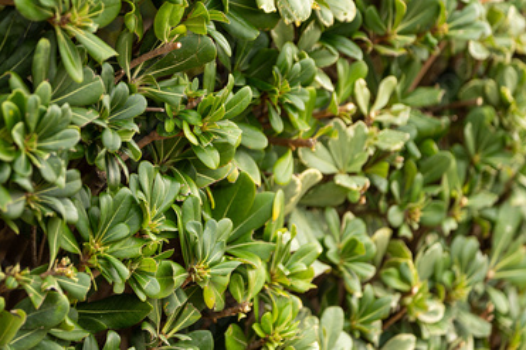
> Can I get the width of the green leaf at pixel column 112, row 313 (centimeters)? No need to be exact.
The green leaf at pixel column 112, row 313: about 3 centimeters.
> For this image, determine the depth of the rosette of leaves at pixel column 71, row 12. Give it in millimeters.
Roughly 764 millimeters.
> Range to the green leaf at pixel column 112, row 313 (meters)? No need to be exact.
Maybe 0.85 meters.
